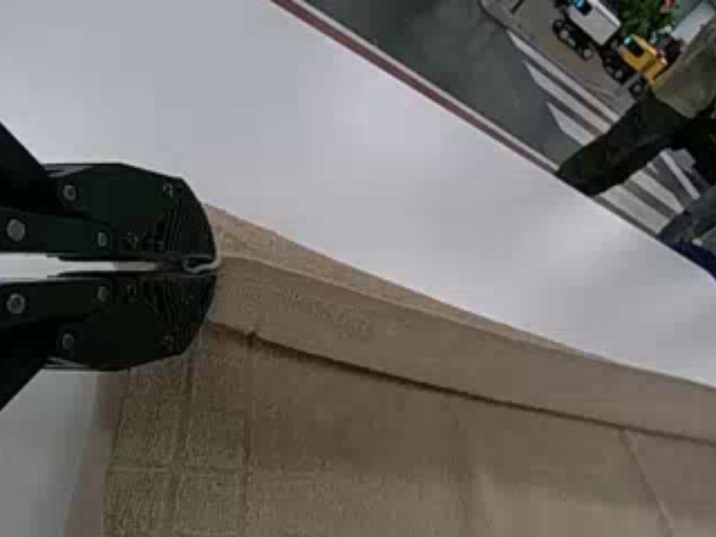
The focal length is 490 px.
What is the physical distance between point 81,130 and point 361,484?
0.268 meters

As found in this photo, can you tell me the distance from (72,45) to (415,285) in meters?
0.301

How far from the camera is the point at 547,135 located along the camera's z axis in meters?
4.060

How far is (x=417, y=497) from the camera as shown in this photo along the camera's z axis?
0.882 feet

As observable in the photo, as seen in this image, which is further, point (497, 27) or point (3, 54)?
point (497, 27)

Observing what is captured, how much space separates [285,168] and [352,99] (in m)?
0.180

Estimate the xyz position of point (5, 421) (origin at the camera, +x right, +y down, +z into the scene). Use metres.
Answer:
(-0.140, 0.061, 0.197)

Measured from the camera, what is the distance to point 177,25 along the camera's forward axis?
1.403 ft

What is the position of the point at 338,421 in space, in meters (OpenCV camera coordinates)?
(-0.010, 0.086, 0.271)

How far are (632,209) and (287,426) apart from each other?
190.08 inches

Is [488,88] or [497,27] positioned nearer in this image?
[488,88]

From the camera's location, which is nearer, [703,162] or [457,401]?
[457,401]

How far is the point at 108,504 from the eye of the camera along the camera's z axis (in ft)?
0.641

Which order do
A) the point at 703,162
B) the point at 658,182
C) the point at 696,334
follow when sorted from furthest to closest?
the point at 703,162, the point at 658,182, the point at 696,334

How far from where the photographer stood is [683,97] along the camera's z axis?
2378 mm

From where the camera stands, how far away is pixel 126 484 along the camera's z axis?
0.662 feet

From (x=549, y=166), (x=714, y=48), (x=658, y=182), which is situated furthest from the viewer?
(x=658, y=182)

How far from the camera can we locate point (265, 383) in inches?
10.22

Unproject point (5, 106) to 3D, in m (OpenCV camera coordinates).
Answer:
(-0.203, -0.094, 0.285)

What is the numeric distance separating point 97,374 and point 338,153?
29.2 centimetres

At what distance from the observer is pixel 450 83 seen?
11.300 feet

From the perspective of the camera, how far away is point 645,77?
7.126m

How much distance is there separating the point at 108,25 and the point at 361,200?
23.7 cm
